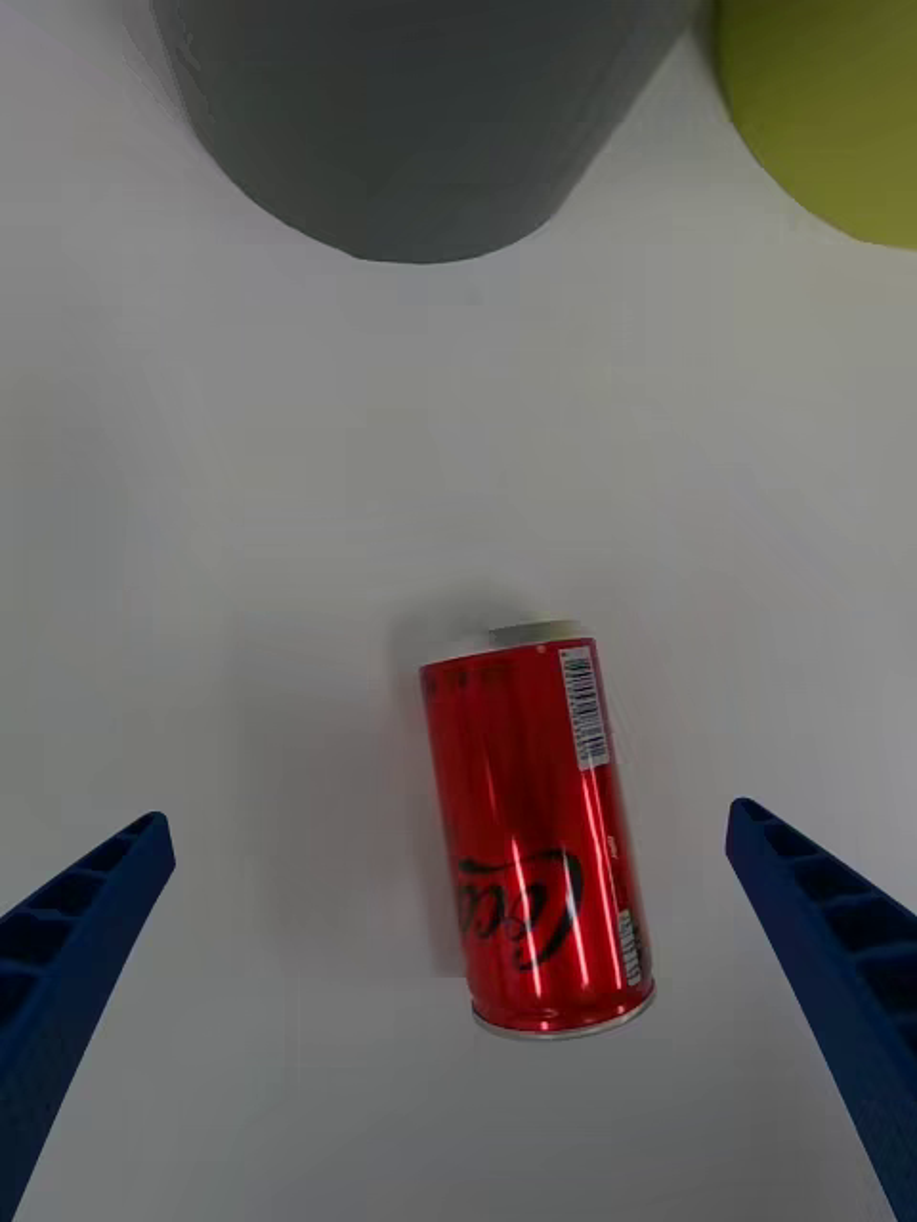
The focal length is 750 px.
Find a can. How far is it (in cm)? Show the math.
Pixel: (537, 821)
Edges: (501, 647), (570, 1031)
Size in the image = √((570 - 501)² + (1031 - 647)²) = 390 px
Real size ≈ 9.9 cm
Distance from the camera = focal length × real size / size in the image = 750 × 9.9 / 390 = 19.0 cm
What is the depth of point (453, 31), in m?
0.16
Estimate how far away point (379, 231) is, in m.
0.25
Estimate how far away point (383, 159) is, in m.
0.21
